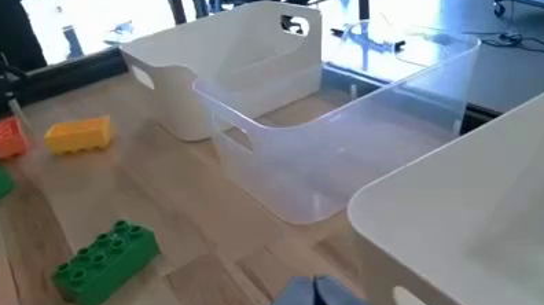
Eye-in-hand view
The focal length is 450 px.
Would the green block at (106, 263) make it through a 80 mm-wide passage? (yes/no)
yes
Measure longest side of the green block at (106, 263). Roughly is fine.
about 69 mm
